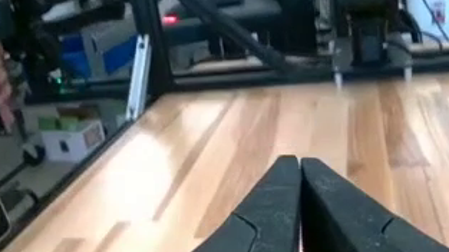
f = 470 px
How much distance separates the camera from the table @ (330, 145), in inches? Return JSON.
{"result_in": 21.5}
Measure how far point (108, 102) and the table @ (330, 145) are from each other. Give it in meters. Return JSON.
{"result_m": 0.471}
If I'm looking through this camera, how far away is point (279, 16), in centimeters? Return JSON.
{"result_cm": 112.9}
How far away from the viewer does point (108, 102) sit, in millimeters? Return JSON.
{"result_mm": 867}
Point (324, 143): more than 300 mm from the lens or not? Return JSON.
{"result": true}
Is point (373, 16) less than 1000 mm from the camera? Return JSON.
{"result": true}
